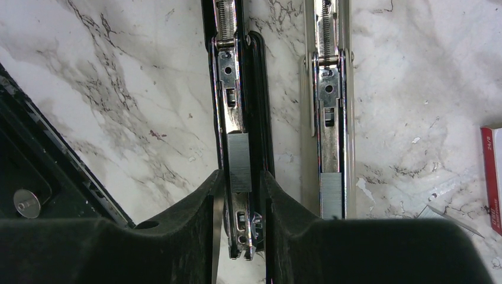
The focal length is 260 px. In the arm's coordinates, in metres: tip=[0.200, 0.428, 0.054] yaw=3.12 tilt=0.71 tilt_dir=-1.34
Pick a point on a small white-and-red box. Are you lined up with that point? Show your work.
Small white-and-red box: pixel (490, 130)
Where the gripper would land if lowered straight down: (245, 173)
Error right in the picture ≈ 0.137 m
Error up in the picture ≈ 0.025 m
Picture right, in the arm's axes = (cos(yaw), sin(yaw)) = (cos(3.12), sin(3.12)) = (-1.000, 0.022)
Picture up, in the arm's axes = (-sin(yaw), cos(yaw)) = (-0.022, -1.000)
Move = error right × picture right + error up × picture up = 0.137 × (-1.000, 0.022) + 0.025 × (-0.022, -1.000) = (-0.138, -0.022) m
Goal = tip + move = (0.200, 0.428) + (-0.138, -0.022) = (0.062, 0.406) m
Distance to move = √((-0.138)² + (-0.022)²) = 0.140 m
Lined up (within 0.02 m)? 0.140 ≥ 0.02, so no
